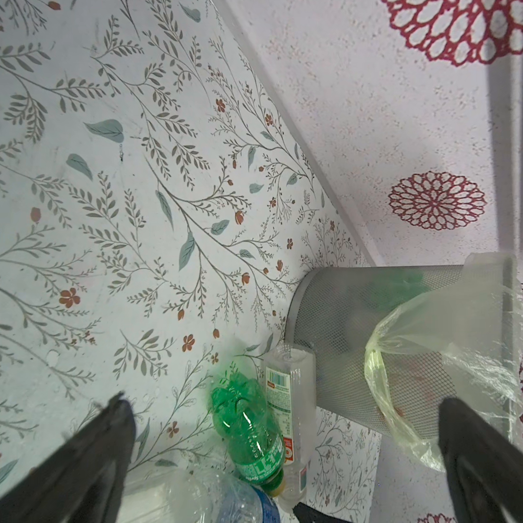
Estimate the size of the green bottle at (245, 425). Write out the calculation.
Physical size ~ 15.3 cm
Opposite edges: (226, 378), (275, 496)
Size in the image = sqrt((275 - 226)**2 + (496 - 378)**2) = 128 px
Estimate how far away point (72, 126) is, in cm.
25.8
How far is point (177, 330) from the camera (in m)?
0.34
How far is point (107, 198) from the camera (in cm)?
27.9
